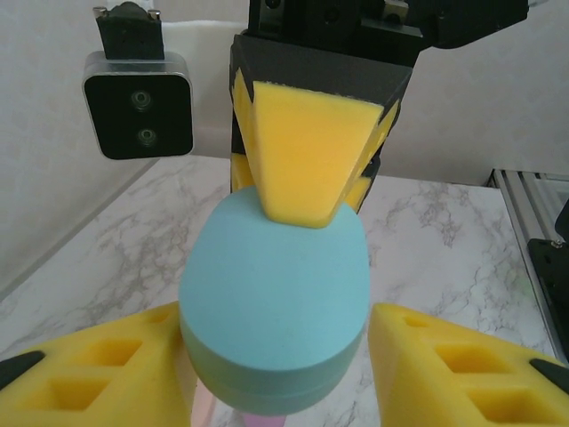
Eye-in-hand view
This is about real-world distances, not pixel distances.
Measure the straight-line distance from pixel (386, 411) to pixel (333, 269). A rough figure will do. Reply in plain English.
=> It's about 0.03m.
Which of the two, pixel (172, 199) or pixel (397, 339), is further from the camera? Reply in plain English.
=> Pixel (172, 199) is further.
Quick one: depth of the teal case located at (276, 294)? A rough figure will do. Reply in plain English.
=> Roughly 0.07m from the viewpoint.
How far is it from pixel (425, 356) over to the teal case located at (276, 294)? A rough figure will do. Reply in plain English.
=> Close to 0.03m.
